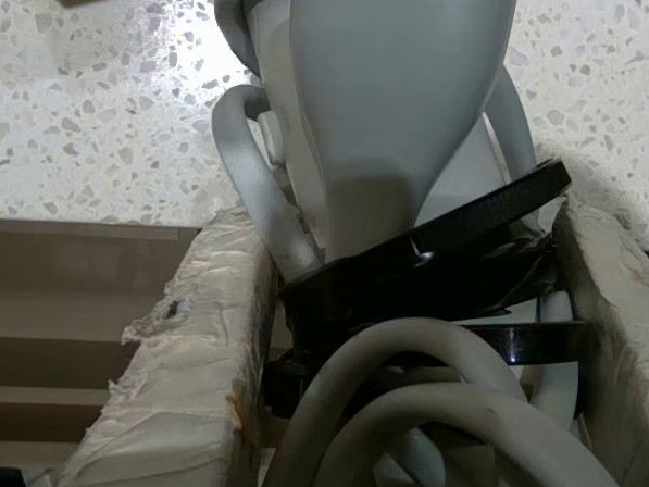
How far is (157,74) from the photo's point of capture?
20.0 cm

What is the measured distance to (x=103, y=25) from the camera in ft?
0.643

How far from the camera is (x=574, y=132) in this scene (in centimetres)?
21.4

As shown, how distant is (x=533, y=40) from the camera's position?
20.7cm

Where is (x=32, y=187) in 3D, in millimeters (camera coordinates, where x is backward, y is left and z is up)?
(-204, 83, 16)

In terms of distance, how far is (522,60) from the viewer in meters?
0.208

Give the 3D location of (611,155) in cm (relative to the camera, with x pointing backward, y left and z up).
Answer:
(-21.9, -9.1, 2.8)

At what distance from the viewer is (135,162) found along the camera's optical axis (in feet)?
0.669

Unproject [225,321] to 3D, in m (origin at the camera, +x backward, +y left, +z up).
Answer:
(-0.107, 0.015, -0.012)

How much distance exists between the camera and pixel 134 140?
202 mm

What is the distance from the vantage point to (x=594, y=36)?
0.687 feet

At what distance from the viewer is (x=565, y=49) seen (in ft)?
0.684

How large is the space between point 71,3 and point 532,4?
12.9 centimetres
